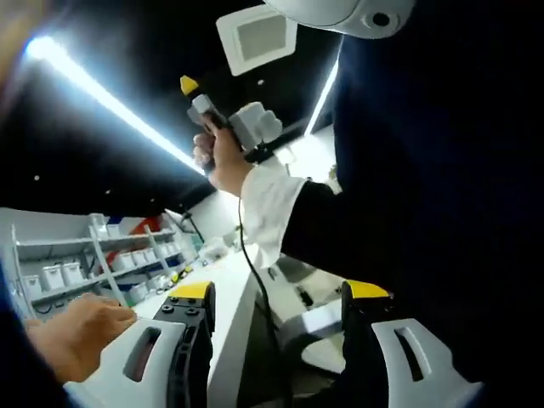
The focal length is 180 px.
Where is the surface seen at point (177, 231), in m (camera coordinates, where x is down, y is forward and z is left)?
(0.812, 4.672, 2.854)

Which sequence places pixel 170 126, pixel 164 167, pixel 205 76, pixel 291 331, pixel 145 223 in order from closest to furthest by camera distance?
pixel 291 331 < pixel 205 76 < pixel 170 126 < pixel 164 167 < pixel 145 223

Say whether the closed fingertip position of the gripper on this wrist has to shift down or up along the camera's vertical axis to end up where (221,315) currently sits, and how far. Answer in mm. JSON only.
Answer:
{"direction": "down", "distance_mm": 68}

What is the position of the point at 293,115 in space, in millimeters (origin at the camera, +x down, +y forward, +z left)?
(-2225, 4142, -464)

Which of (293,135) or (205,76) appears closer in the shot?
(205,76)

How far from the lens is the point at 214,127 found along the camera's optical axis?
0.252 m

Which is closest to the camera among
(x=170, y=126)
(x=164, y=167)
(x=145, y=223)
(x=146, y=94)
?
(x=146, y=94)

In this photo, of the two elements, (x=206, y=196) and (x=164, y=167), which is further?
(x=206, y=196)

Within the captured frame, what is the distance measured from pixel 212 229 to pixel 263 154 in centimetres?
299.4

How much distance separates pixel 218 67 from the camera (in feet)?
5.719

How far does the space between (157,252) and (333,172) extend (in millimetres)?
4999

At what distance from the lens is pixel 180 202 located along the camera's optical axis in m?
5.095

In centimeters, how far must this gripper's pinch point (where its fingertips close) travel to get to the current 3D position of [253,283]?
16.6

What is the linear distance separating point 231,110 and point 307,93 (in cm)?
180.1

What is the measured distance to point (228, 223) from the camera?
5698mm

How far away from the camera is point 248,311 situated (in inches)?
7.01

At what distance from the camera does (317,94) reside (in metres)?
3.688

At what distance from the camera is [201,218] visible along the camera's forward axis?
5.779 meters

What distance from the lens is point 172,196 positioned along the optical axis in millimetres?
4447

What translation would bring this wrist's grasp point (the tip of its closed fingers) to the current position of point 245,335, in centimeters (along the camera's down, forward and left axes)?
(7.1, 0.9, 2.5)

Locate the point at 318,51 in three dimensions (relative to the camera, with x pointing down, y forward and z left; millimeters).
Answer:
(-2537, 2142, -718)

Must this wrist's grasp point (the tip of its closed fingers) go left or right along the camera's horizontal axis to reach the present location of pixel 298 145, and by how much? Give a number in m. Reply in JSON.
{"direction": "right", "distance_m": 0.823}

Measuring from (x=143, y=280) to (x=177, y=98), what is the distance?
345.5cm

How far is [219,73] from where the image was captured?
6.081 feet

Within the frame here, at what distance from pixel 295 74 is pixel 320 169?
3.591 metres

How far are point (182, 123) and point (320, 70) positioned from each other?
8.976 feet

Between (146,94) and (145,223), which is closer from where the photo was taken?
(146,94)
